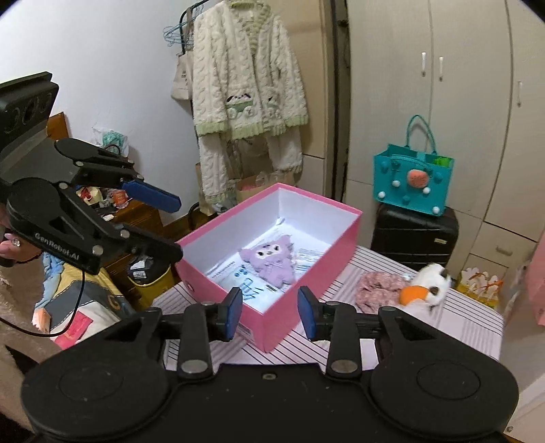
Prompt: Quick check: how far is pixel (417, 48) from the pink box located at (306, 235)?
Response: 34.9 inches

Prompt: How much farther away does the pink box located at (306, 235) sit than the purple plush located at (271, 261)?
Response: 4.4 inches

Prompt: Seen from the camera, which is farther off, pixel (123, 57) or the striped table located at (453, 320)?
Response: pixel (123, 57)

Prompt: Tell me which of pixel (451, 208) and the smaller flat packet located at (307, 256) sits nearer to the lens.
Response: the smaller flat packet located at (307, 256)

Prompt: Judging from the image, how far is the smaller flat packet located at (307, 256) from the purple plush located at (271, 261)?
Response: 3.0 inches

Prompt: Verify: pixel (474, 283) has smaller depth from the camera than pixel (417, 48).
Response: no

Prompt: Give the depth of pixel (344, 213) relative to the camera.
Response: 18.9 inches

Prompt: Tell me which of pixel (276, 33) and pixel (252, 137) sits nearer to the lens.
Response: pixel (276, 33)

